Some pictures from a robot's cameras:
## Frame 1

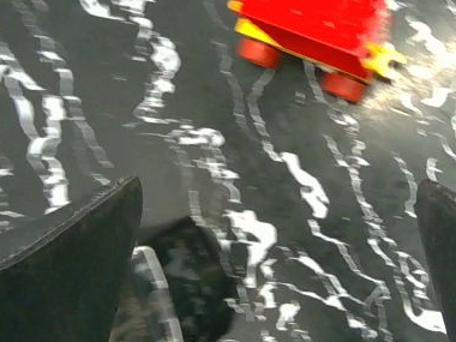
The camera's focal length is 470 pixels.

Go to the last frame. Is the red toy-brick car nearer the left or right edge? right
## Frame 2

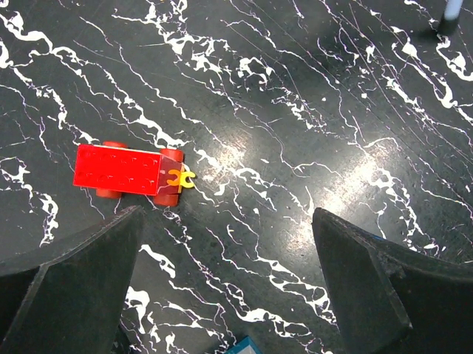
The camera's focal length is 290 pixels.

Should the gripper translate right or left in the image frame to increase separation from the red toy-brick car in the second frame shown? right
